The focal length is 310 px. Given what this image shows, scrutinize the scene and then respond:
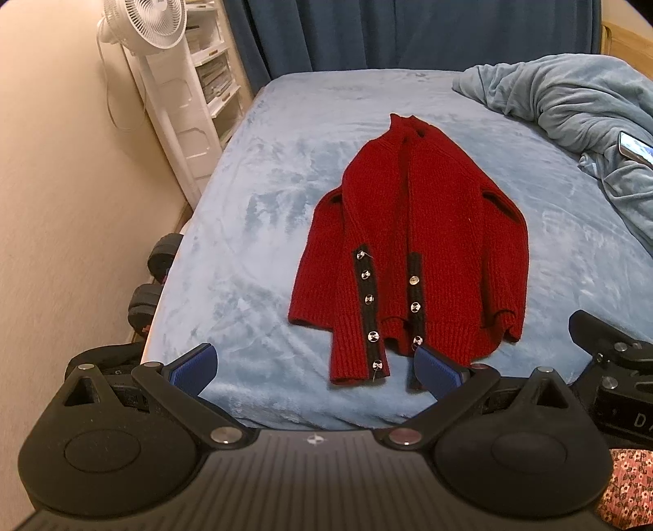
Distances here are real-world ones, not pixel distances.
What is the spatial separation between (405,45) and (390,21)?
0.148 metres

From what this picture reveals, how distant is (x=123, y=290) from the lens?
0.854 metres

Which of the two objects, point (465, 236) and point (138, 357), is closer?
point (465, 236)

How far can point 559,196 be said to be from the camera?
50.2 centimetres

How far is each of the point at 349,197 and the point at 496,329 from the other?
0.980ft

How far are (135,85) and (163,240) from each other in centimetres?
63.8

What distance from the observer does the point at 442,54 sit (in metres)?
1.116

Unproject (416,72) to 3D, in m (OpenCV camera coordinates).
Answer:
(0.458, -0.932, 1.147)

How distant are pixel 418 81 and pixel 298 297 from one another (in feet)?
3.841

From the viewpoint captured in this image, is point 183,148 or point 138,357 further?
point 183,148

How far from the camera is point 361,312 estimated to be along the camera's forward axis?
0.348m

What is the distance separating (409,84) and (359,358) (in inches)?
45.92

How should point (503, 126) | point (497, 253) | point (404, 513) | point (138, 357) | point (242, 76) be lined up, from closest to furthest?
point (404, 513) < point (497, 253) < point (138, 357) < point (503, 126) < point (242, 76)

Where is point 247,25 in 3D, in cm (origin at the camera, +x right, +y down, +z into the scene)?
(-33.8, -116.1, 105.4)

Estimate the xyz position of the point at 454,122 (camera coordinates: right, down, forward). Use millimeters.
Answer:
(404, -442, 761)

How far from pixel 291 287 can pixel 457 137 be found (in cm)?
62.2

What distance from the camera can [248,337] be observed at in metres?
0.378

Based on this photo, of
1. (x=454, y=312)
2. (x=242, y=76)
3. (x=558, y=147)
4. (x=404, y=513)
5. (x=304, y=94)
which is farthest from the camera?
(x=242, y=76)

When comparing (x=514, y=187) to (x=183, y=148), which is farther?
(x=183, y=148)

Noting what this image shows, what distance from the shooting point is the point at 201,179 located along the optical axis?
1214mm

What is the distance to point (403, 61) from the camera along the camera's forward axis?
119.3cm

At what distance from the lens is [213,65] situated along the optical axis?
1.073 metres

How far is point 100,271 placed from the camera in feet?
2.476
